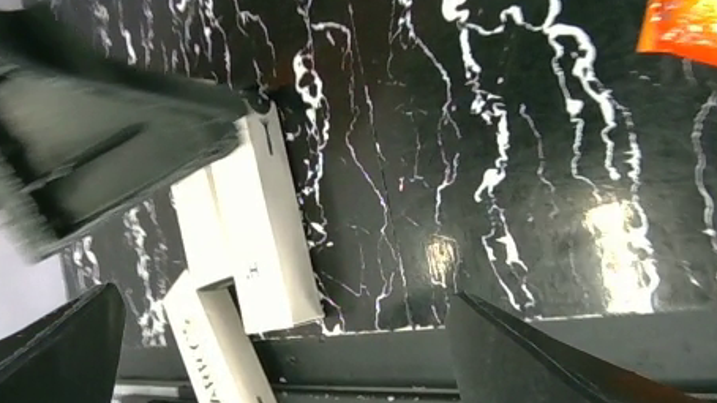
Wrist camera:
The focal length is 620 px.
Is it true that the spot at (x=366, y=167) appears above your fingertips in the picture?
Yes.
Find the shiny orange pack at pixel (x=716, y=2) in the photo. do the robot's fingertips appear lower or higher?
The robot's fingertips are lower in the photo.
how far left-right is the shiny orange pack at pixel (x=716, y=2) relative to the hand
From here, 16.3 centimetres right.
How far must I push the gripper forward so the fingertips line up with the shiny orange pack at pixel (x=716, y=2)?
About 13.0 centimetres.
